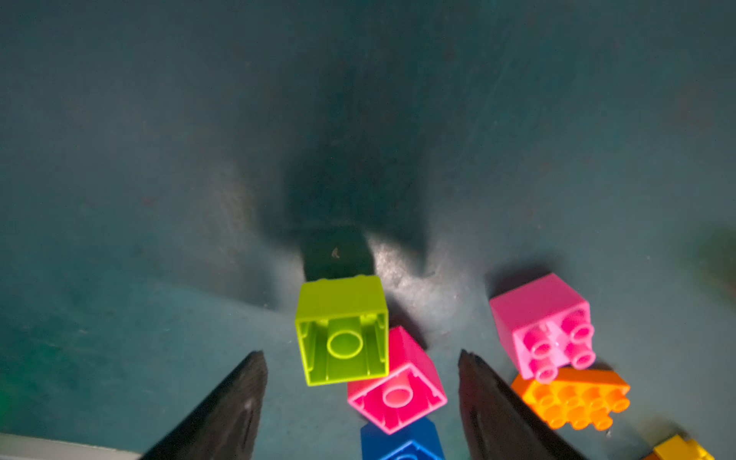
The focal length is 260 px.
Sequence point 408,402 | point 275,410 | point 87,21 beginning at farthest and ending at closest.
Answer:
point 275,410
point 408,402
point 87,21

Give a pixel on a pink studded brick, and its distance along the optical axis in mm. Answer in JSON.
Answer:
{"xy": [545, 318], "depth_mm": 102}

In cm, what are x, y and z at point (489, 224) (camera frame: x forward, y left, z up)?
(10.3, -5.0, 0.0)

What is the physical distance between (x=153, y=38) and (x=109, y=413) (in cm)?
16.1

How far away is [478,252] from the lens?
0.108 metres

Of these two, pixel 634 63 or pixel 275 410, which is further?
pixel 275 410

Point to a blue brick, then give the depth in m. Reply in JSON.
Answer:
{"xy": [402, 441], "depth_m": 0.120}

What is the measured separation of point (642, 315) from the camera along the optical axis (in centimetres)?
13.2

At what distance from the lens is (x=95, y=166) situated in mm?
82

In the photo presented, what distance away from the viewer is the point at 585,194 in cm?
10.2

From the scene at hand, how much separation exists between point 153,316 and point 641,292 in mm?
223

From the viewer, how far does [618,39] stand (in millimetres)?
81

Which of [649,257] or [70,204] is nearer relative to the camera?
[70,204]

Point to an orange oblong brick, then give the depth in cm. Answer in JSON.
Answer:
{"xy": [574, 398], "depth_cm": 13.6}

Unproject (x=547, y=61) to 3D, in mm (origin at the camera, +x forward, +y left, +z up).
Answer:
(82, -59, 48)

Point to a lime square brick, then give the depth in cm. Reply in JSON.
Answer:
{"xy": [342, 330], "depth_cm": 8.9}

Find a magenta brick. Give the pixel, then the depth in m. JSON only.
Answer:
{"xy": [398, 390], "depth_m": 0.112}

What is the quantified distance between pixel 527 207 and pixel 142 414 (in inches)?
7.95

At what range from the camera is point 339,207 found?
0.311 ft

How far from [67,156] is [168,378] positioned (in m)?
0.096

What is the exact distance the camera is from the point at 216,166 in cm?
8.5

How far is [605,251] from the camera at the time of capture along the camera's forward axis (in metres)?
0.114
